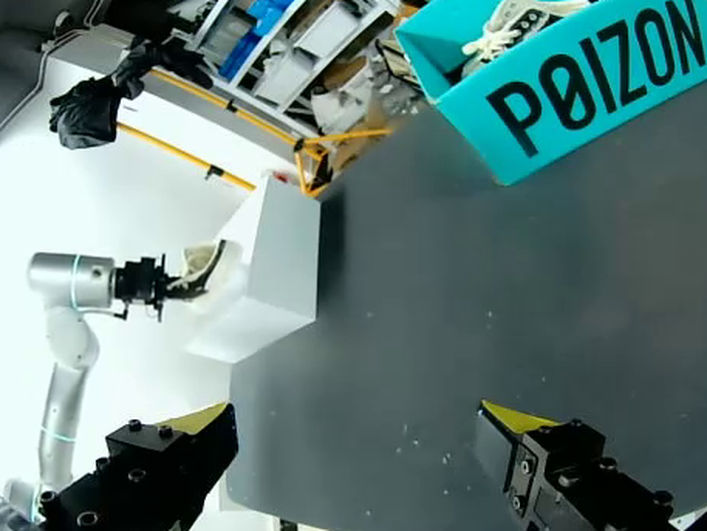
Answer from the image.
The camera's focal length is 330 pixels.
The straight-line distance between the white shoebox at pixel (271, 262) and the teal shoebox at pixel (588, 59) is 552 millimeters.
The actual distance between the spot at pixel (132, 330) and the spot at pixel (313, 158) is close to 1717 millimeters.
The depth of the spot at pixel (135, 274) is 493 millimeters.
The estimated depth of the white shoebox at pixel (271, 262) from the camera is 566 millimeters.
